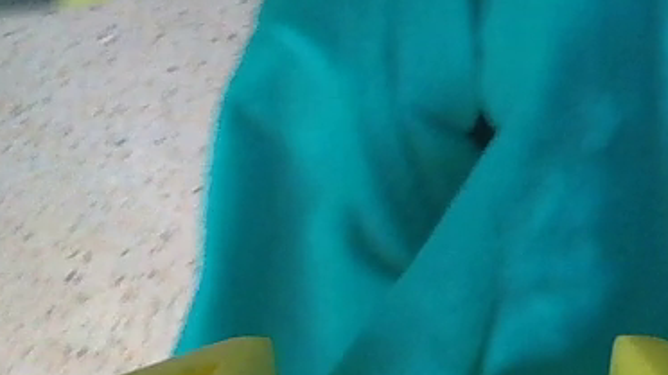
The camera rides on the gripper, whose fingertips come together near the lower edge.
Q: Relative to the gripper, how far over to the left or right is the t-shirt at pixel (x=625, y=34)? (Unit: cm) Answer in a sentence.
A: The side-to-side move that centers the gripper on the t-shirt at pixel (x=625, y=34) is 3.1 cm to the right.
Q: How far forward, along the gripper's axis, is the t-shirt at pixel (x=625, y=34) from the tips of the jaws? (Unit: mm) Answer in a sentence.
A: The axial distance from the jaws to the t-shirt at pixel (x=625, y=34) is 44 mm.
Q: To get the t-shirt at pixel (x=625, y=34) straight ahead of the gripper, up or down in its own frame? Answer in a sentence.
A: For pointing at the t-shirt at pixel (x=625, y=34), the required vertical shift in the end effector's frame is up.
